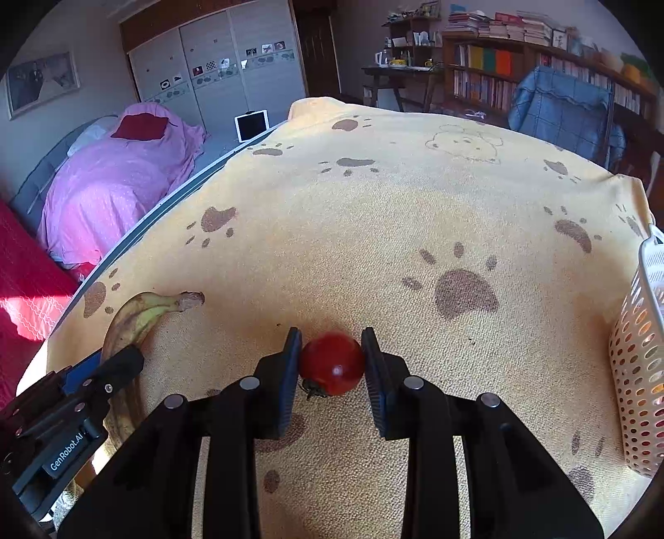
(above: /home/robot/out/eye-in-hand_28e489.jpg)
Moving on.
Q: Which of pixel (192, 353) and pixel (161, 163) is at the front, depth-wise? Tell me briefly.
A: Pixel (192, 353), by the look of it.
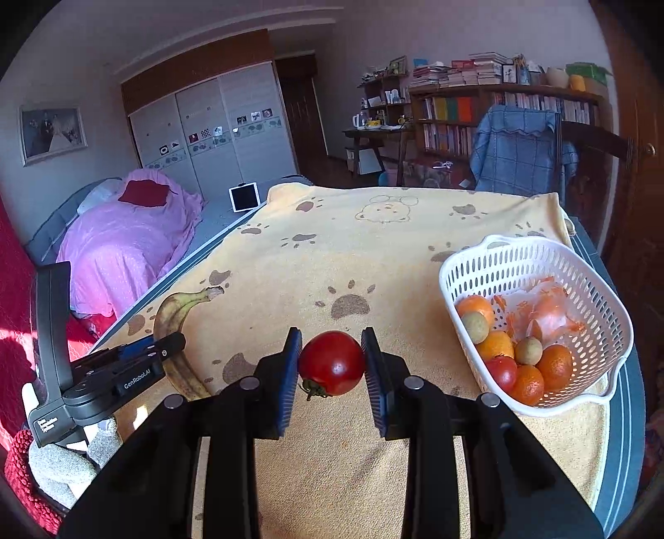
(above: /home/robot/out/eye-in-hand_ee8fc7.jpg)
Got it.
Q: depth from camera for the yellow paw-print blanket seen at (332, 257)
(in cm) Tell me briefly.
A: 35.8 cm or so.
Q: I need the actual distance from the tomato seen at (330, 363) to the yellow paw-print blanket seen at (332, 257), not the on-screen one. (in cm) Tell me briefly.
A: Just about 26.2 cm.
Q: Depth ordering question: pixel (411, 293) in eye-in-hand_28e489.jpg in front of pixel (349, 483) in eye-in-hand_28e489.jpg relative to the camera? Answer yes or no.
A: No
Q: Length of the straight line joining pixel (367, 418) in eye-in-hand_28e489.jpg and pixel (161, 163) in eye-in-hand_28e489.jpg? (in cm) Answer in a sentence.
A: It comes to 153.7 cm.
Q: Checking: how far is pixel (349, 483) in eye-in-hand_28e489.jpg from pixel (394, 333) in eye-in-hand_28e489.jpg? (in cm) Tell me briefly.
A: Around 8.5 cm, point to point.
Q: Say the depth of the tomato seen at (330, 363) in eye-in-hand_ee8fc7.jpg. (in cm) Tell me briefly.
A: 10.2 cm.
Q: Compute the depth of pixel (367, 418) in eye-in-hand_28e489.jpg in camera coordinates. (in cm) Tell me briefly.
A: Looks like 10.8 cm.
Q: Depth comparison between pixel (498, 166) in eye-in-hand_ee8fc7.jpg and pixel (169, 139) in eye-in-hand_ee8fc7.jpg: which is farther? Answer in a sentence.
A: I'd go with pixel (169, 139) in eye-in-hand_ee8fc7.jpg.
